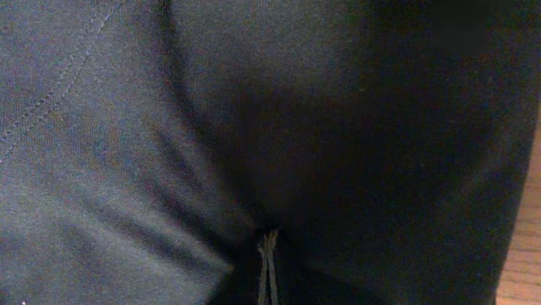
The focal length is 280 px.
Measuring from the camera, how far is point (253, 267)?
6.7 centimetres

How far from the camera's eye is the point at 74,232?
107 mm

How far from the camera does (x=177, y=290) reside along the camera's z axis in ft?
0.348

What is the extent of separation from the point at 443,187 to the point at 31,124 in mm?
145

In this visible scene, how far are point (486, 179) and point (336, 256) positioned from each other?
5.4cm

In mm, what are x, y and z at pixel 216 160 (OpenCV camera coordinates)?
(-18, 3, 96)

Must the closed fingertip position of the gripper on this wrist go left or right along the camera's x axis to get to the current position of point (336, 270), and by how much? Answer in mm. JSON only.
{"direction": "right", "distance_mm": 25}

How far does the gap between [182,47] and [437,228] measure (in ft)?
0.341

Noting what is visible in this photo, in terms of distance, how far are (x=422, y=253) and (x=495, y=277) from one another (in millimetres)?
25

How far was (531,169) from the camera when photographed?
0.084m

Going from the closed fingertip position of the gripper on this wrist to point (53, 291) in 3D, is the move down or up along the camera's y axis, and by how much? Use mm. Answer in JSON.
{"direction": "down", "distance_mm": 24}

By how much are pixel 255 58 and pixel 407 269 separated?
0.090m

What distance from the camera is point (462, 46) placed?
79 millimetres

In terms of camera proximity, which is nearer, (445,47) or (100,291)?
(445,47)

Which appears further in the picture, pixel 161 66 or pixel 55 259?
pixel 55 259

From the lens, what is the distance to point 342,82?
87mm

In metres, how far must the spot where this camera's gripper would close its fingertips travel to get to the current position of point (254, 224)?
0.011

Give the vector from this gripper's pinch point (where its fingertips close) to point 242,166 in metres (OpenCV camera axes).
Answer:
(-0.009, -0.030, 0.002)

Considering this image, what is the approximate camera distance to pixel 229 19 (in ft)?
0.281

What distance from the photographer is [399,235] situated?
3.68 inches

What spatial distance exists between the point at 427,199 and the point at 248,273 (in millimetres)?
64

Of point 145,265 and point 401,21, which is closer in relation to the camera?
point 401,21

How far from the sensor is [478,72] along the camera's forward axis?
0.080 metres

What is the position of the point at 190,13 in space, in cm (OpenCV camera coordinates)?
(-2.5, -4.3, 8.6)

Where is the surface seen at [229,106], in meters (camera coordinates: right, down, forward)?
(-0.013, -0.015, 0.093)
